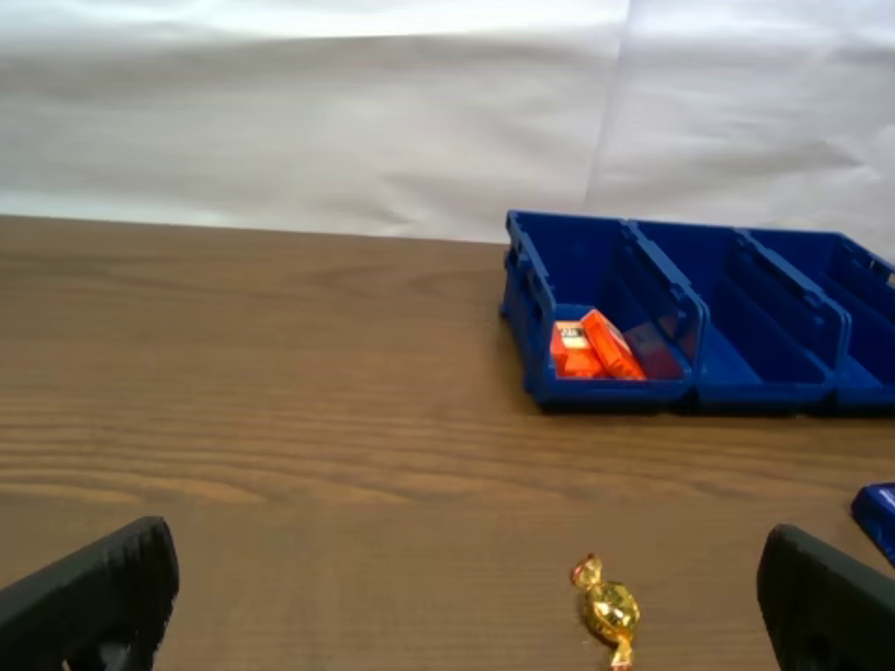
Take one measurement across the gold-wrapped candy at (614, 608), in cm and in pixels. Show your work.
Physical span ≈ 2.4 cm
Opposite edges: (587, 625), (632, 598)
Span in the image = sqrt((632 - 587)^2 + (625 - 598)^2) = 52 px
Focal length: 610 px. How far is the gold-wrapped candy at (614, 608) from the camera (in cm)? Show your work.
Depth = focal length * physical span / span in the image = 610 * 2.4 / 52 = 28.2 cm
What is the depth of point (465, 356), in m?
0.45
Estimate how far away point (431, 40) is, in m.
0.51
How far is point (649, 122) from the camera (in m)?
0.56
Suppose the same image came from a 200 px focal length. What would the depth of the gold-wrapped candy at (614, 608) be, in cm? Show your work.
Depth = focal length * physical span / span in the image = 200 * 2.4 / 52 = 9.2 cm
